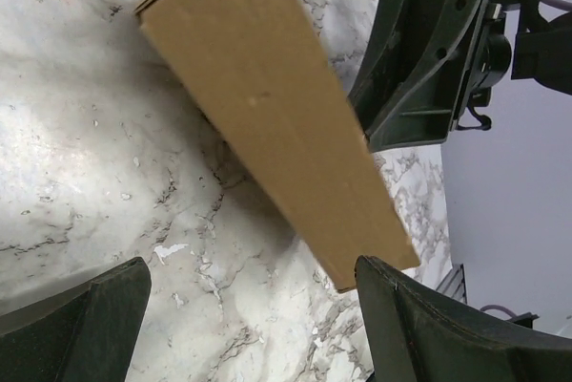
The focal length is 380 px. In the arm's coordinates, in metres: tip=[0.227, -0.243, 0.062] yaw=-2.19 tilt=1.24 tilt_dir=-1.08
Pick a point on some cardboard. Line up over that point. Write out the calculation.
Cardboard: pixel (240, 45)
Spot straight below the gripper: (167, 265)
Gap right in the image ≈ -0.026 m (measured in the arm's xy plane; from this camera angle, the point appears right of the landing spot)
Gap up in the image ≈ 0.075 m
Image right, in the arm's axes = (cos(yaw), sin(yaw)) = (cos(-2.19), sin(-2.19)) = (-0.580, -0.814)
Image up, in the arm's axes = (-sin(yaw), cos(yaw)) = (0.814, -0.580)
Move = gap right × image right + gap up × image up = -0.026 × (-0.580, -0.814) + 0.075 × (0.814, -0.580) = (0.076, -0.022) m
Goal = tip + move = (0.227, -0.243) + (0.076, -0.022) = (0.303, -0.265) m
Distance to move = √(0.076² + (-0.022)²) = 0.079 m
Lined up before moving (within 0.02 m)? 0.079 ≥ 0.02, so no
